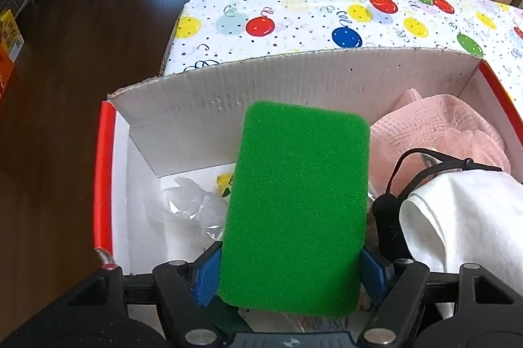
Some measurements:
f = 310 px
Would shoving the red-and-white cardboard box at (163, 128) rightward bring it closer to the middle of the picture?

yes

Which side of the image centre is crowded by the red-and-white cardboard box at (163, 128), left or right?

left

